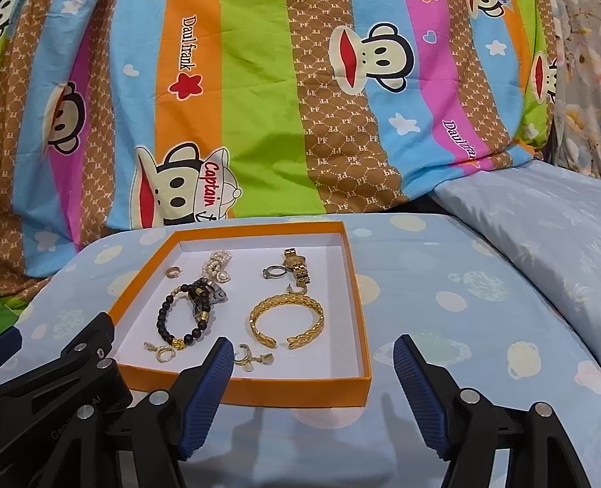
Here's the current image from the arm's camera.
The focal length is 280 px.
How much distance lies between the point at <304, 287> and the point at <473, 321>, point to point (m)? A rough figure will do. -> 0.16 m
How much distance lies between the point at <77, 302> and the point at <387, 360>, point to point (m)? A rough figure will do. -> 0.35 m
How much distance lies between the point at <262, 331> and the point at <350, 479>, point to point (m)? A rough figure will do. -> 0.13 m
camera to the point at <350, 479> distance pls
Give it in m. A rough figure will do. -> 0.10 m
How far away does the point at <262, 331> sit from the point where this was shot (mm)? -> 209 mm
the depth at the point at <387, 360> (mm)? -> 174 mm
